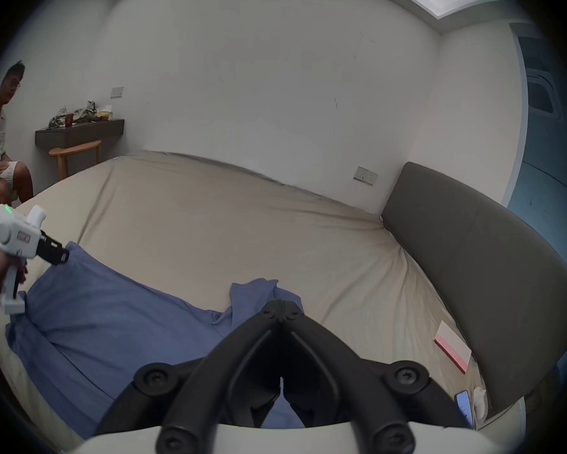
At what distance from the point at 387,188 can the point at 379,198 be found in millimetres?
101

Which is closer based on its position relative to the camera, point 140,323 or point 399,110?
point 140,323

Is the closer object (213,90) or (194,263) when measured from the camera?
(194,263)

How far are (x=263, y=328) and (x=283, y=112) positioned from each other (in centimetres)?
122.9

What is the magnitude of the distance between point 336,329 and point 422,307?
1.435ft

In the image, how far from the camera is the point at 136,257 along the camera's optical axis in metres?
0.355

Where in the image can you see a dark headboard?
(492, 265)

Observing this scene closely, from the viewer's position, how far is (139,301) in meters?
0.274

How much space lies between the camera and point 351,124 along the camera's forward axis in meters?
1.045

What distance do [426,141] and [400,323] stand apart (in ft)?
4.025

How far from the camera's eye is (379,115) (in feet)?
3.260

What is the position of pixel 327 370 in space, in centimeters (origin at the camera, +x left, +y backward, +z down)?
(-1.6, -5.3, 5.3)

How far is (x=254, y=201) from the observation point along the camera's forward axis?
845 millimetres

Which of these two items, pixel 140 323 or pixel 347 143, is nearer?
pixel 140 323

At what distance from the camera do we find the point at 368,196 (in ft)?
4.238

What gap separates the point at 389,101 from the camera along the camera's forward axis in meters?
0.936

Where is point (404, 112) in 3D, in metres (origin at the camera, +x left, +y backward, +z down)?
(-0.879, -0.960, -0.821)

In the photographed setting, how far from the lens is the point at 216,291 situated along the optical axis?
1.235 feet
